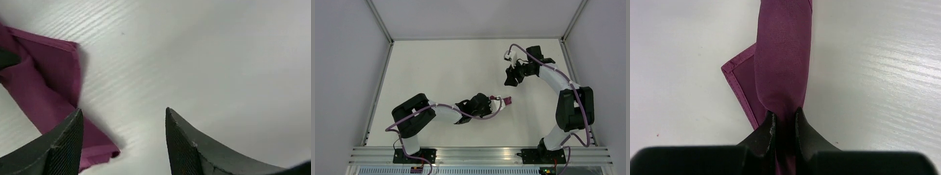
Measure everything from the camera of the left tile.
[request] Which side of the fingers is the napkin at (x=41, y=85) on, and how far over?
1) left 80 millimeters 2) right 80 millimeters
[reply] 1
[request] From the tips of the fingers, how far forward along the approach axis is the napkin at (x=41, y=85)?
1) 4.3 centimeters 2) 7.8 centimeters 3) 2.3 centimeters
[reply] 2
